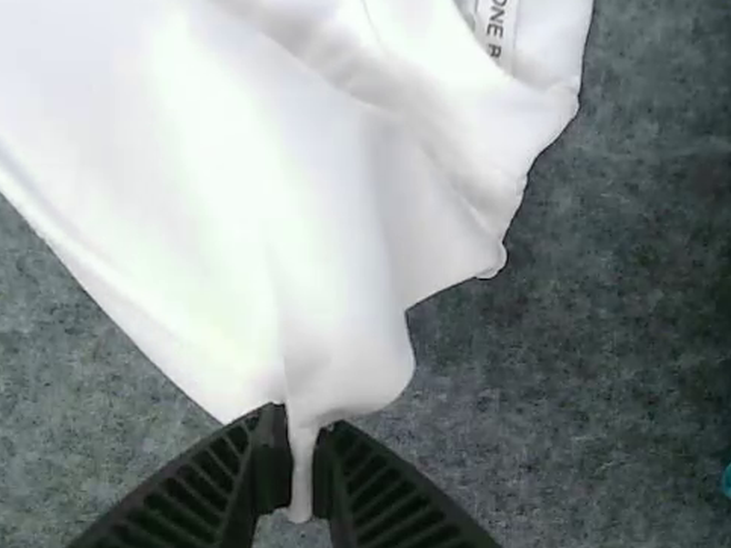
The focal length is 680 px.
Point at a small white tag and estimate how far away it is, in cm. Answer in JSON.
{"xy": [498, 0], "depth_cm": 15.8}
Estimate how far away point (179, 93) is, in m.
0.14
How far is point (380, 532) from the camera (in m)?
0.10
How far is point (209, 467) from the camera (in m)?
0.11
